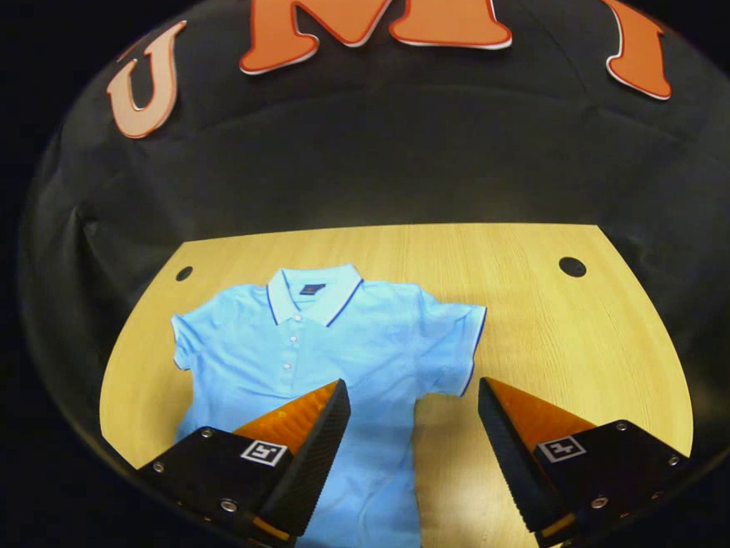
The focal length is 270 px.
[request] The wooden table located at [556, 339] is how far from the camera (m)?
[reply] Approximately 0.270 metres.
[request] What's the z-distance of the surface at [580, 317] from the camera (m)?
[reply] 0.280 metres.
[request] The wooden table located at [556, 339] and the light blue polo shirt located at [339, 355]: distance (m)?
[reply] About 0.281 metres.
[request] Distance from camera: which is greater, the surface at [480, 188] or the light blue polo shirt located at [339, 355]?
[reply] The surface at [480, 188], I'd say.
[request] Estimate the distance from the camera to the surface at [216, 171]. (in m)
[reply] 0.432 metres.
[request] What's the camera's distance to the surface at [528, 341] (m)?
[reply] It's roughly 0.282 metres from the lens.
